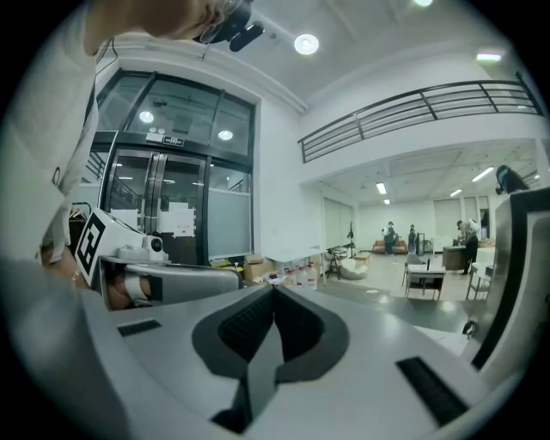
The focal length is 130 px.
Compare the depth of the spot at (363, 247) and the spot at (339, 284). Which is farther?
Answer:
the spot at (363, 247)
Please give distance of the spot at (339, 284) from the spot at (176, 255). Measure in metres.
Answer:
3.29 meters
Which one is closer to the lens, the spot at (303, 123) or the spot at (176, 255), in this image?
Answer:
the spot at (176, 255)
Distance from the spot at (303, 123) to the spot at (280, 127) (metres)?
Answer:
0.97 meters
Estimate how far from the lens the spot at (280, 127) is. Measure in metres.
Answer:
2.92 meters
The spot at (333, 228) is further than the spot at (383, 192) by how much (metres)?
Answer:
1.44 meters
